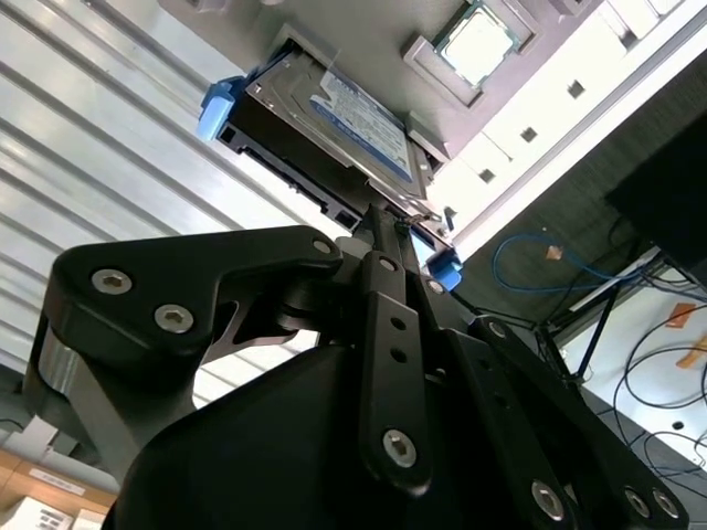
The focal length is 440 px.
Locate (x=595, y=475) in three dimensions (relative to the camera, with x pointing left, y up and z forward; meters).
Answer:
(-0.047, -0.041, 0.083)

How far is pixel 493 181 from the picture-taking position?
327mm

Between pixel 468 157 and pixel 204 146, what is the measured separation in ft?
0.634

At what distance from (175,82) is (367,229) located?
22.6cm

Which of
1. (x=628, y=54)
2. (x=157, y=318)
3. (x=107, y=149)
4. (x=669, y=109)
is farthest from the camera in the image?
(x=669, y=109)

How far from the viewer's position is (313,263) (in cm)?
10.4

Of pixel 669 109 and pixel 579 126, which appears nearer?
pixel 579 126

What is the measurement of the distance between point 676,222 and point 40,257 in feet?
3.837

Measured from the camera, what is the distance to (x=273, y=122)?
6.13 inches

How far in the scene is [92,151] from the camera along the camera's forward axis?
32.5cm

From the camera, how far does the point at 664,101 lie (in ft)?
3.419

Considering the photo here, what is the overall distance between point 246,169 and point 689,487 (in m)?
2.003

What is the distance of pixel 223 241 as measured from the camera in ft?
0.314

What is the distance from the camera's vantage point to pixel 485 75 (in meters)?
0.269

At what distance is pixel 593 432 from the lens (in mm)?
92

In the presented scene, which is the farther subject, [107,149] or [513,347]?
[107,149]

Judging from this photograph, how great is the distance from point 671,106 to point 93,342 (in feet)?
4.367

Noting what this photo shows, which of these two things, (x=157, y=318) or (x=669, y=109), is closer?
(x=157, y=318)

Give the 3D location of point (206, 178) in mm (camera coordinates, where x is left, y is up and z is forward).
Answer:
(111, 64, 333)

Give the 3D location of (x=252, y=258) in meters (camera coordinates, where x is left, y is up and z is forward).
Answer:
(0.022, 0.001, 0.095)

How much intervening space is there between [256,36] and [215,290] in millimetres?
246

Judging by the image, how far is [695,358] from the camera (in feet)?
4.255

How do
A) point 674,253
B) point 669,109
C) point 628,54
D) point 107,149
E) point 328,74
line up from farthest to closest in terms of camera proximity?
1. point 669,109
2. point 674,253
3. point 107,149
4. point 628,54
5. point 328,74
